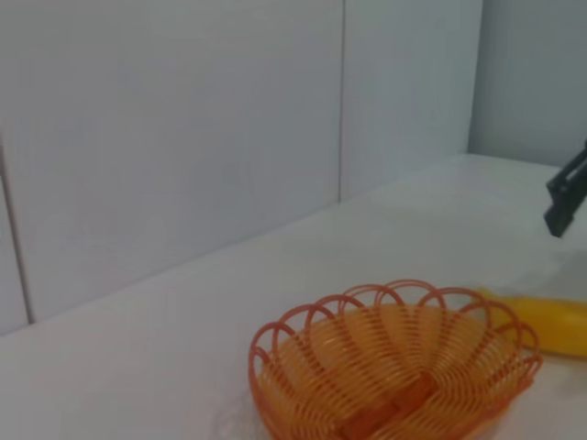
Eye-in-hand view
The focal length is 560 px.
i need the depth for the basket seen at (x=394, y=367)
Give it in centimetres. The camera is 34.4cm from the basket seen at (x=394, y=367).
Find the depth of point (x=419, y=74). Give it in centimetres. Depth: 76.5cm.
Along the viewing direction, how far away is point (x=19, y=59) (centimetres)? Maybe 36.7cm.
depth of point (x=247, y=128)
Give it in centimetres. 53.7cm, roughly.
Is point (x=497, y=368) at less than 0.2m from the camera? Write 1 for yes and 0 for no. 0
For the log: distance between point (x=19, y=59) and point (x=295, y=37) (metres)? Roughly 0.276m in a straight line.
